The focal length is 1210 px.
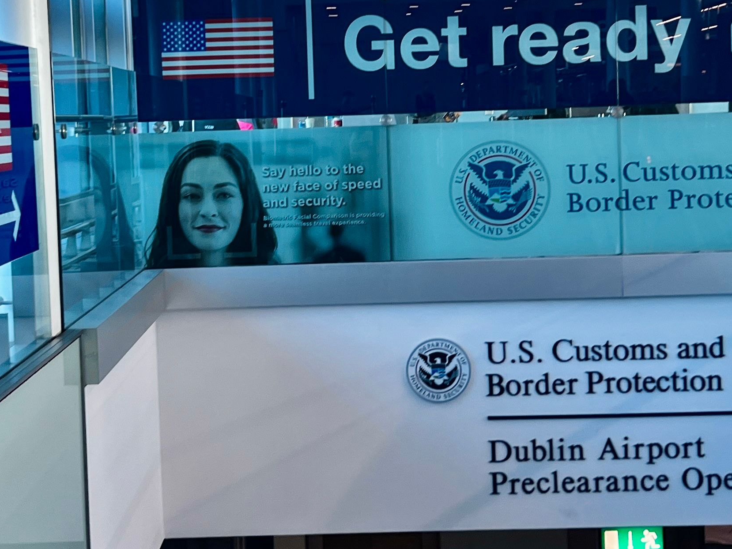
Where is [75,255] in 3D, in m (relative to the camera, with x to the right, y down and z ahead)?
(-1.18, -0.08, 4.91)

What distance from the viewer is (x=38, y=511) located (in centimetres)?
392

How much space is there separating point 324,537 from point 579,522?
845cm

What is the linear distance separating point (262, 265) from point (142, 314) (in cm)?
93

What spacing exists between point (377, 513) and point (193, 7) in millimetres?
2884

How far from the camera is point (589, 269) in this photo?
6417 millimetres

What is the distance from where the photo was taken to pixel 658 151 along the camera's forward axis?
644cm

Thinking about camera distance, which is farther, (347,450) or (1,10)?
(347,450)

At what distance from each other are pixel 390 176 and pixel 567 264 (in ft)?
3.39

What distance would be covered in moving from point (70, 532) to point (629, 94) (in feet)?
12.2

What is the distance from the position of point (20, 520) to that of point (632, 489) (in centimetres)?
372

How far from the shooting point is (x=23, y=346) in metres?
4.07

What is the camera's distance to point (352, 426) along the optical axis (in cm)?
655

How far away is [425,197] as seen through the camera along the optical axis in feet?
21.1

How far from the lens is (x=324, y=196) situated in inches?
253

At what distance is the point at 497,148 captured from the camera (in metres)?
6.44

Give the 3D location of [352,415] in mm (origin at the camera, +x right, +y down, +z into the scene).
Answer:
(-76, 742, 6542)

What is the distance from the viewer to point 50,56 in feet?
15.2

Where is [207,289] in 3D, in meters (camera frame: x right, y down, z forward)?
(-0.84, 0.08, 6.44)

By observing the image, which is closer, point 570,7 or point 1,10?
point 1,10
